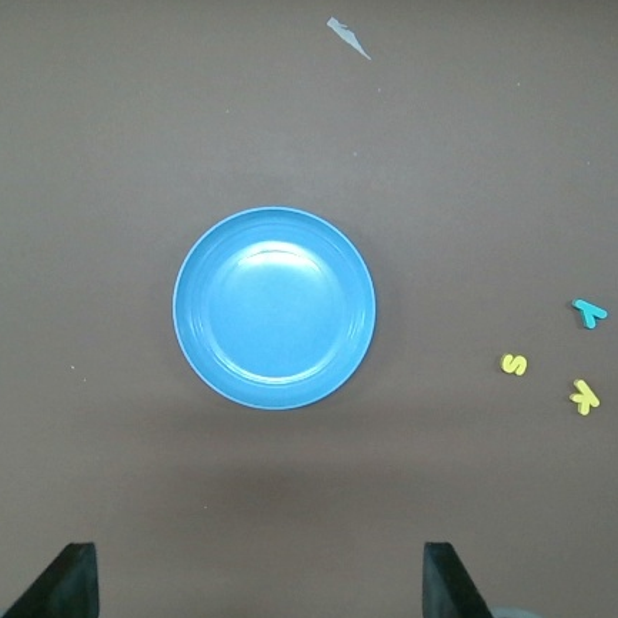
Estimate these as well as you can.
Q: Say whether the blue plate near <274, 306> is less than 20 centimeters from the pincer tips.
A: No
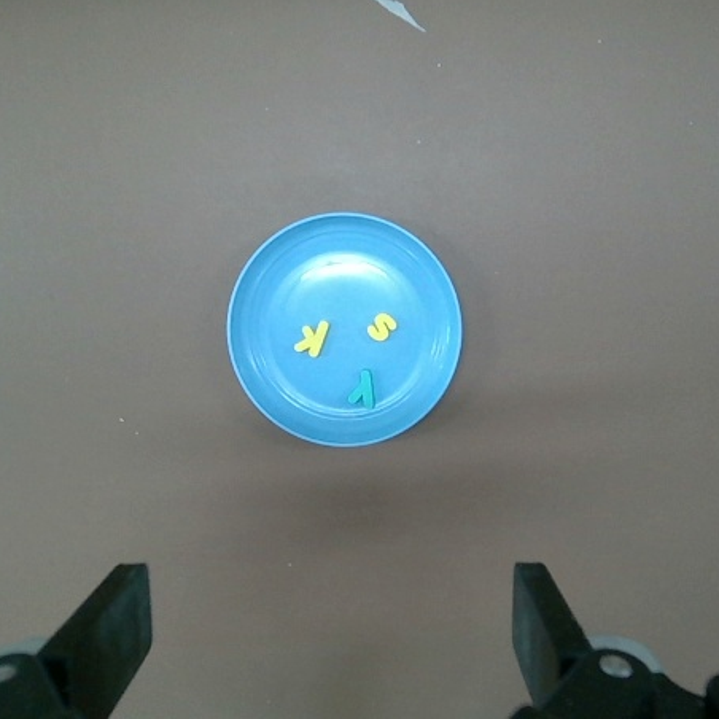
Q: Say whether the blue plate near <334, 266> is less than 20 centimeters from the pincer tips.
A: No
